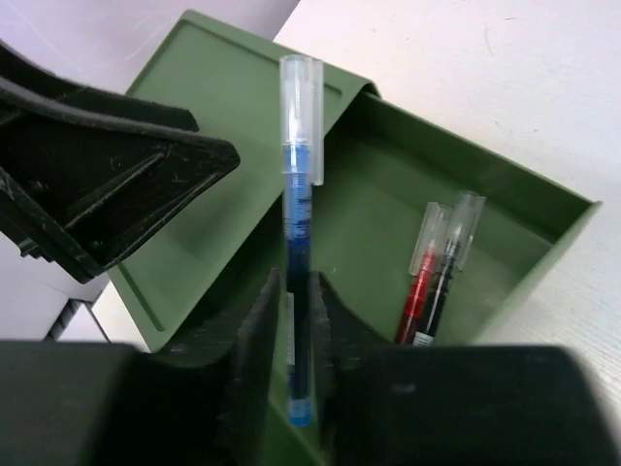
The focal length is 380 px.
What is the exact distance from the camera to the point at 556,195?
15.9 cm

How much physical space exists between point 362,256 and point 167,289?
0.119 m

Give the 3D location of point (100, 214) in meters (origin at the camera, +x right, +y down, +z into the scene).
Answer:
(-0.086, -0.010, 0.154)

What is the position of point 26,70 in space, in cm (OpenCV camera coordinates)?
(-15.1, -8.9, 20.0)

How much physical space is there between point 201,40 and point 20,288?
507 millimetres

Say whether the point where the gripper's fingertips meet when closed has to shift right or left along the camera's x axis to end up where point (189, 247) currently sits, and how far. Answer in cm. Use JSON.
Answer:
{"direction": "left", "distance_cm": 6.4}

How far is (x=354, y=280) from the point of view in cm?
23.8

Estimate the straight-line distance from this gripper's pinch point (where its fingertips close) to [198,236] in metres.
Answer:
0.095

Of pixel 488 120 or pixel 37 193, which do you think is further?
pixel 488 120

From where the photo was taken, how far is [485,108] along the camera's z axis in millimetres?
392

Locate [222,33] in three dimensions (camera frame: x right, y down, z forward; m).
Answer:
(-0.063, -0.145, 0.267)

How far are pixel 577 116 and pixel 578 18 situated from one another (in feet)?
0.370

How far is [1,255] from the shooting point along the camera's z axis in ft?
1.715

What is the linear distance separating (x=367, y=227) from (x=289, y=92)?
0.411 feet

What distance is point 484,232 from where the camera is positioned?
210mm

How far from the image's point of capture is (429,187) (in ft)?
0.748

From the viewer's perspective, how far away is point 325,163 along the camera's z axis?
0.873 feet

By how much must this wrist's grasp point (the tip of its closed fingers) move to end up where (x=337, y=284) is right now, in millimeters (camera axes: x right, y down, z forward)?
(23, 13, 93)

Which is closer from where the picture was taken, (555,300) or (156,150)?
(156,150)

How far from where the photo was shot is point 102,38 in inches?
18.91

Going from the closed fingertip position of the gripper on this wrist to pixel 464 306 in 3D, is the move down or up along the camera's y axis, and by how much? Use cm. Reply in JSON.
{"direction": "down", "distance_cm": 2.0}

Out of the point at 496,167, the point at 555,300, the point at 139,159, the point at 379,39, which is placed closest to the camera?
the point at 139,159

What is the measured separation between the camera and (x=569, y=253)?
0.315 metres

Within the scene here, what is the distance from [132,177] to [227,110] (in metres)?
0.108

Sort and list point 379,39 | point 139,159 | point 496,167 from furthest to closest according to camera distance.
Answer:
point 379,39 > point 496,167 > point 139,159

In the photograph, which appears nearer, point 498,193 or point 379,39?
point 498,193

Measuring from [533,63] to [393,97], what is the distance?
0.146 metres
